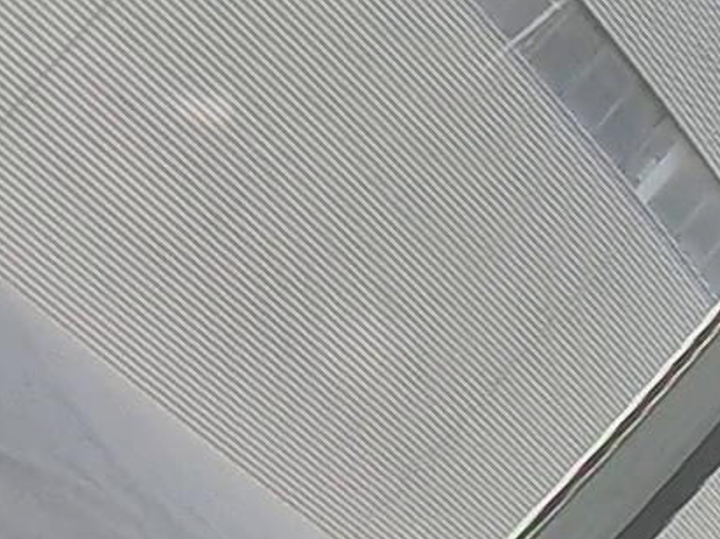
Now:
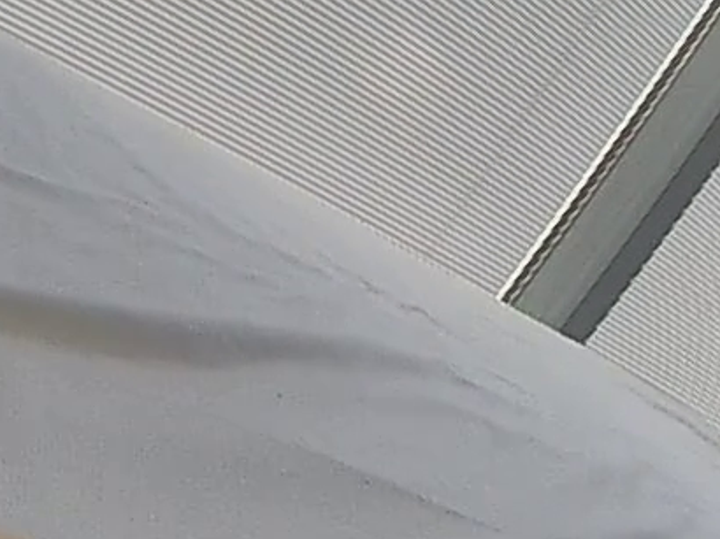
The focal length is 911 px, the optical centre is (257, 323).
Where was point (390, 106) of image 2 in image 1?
[353, 406]
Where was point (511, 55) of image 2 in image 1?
[482, 373]
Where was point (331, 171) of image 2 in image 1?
[280, 463]
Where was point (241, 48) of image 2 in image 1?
[212, 322]
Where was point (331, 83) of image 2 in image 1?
[296, 374]
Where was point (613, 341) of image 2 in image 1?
out of view
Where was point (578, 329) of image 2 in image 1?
out of view
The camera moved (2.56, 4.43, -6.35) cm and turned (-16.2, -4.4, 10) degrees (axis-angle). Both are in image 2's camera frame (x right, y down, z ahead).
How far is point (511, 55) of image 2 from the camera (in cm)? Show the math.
Same point in image 1: (482, 373)
Lens distortion: too large to triangulate
Depth by eye ~ 134.4 cm
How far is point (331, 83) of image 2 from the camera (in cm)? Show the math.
Same point in image 1: (296, 374)
Lens distortion: small
With the camera's turn undone = (296, 374) rotated by (16.2, 4.4, -10) degrees = (354, 99)
Shift in x = 354 - 331 = 23 px
Pixels from centre = 354 - 257 = 97 px
Depth = (focal length * move right - pixels from centre * move ahead) / shift = (911 * 2.56 - 97 * (-6.35)) / 23 = (2332.16 - (-615.95)) / 23 = 2948.11 / 23 = 128.2 cm
